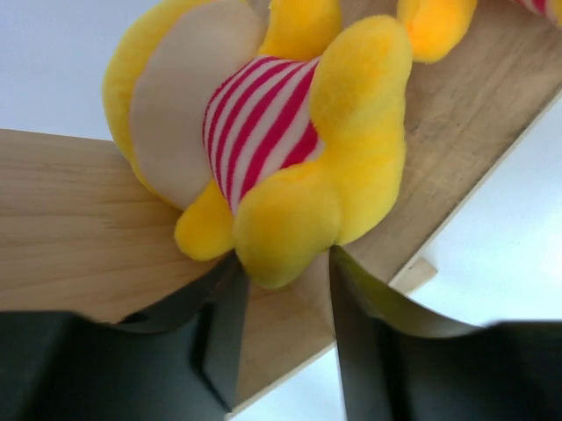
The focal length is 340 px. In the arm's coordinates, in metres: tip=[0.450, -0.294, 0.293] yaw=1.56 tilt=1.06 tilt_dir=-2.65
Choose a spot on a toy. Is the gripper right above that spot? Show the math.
Toy: pixel (270, 135)
Spot straight below the gripper: (460, 228)
Offset right in the picture ≈ 0.006 m, after correcting for the viewing angle (in raw pixels, the point is left of the landing spot)
Offset up in the picture ≈ 0.049 m
Picture right, in the arm's axes = (cos(yaw), sin(yaw)) = (cos(1.56), sin(1.56)) = (0.011, 1.000)
Picture up, in the arm's axes = (-sin(yaw), cos(yaw)) = (-1.000, 0.011)
Move = offset right × picture right + offset up × picture up = 0.006 × (0.011, 1.000) + 0.049 × (-1.000, 0.011) = (-0.049, 0.007) m
New position = tip + move = (0.450, -0.294) + (-0.049, 0.007) = (0.401, -0.287) m
Distance to move = √((-0.049)² + 0.007²) = 0.049 m
Lined up (within 0.02 m)? 0.049 ≥ 0.02, so no
